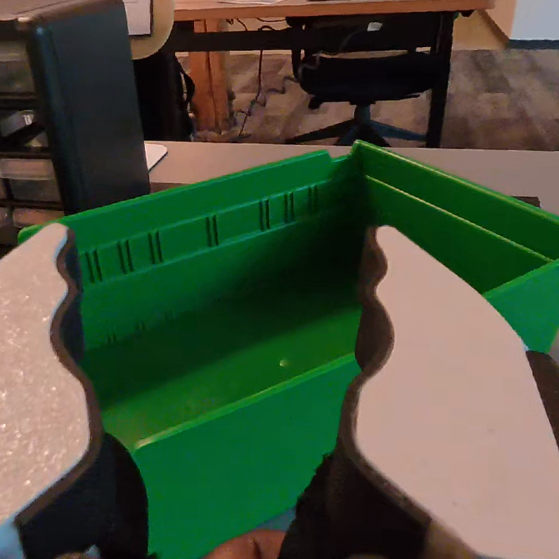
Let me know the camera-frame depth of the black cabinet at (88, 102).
454 mm
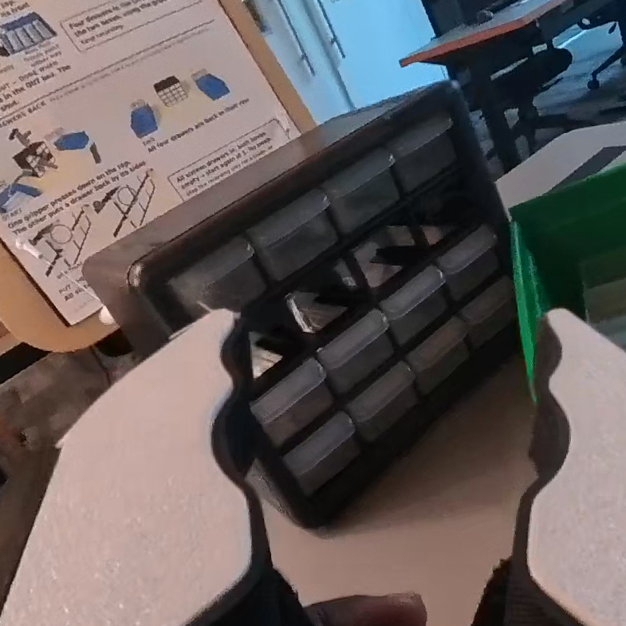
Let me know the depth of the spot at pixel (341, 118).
544 mm
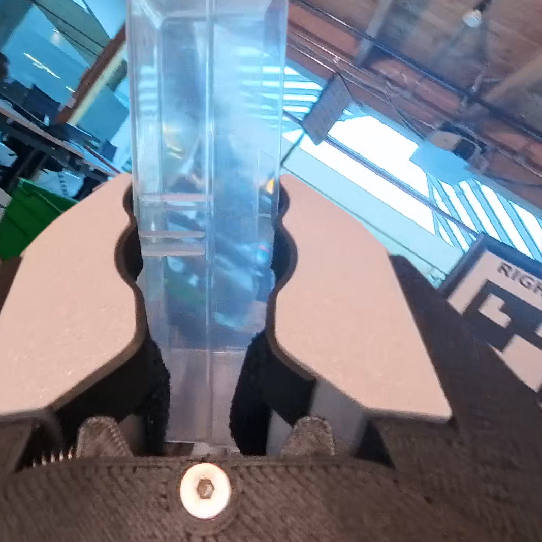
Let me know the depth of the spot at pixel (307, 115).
2024 mm
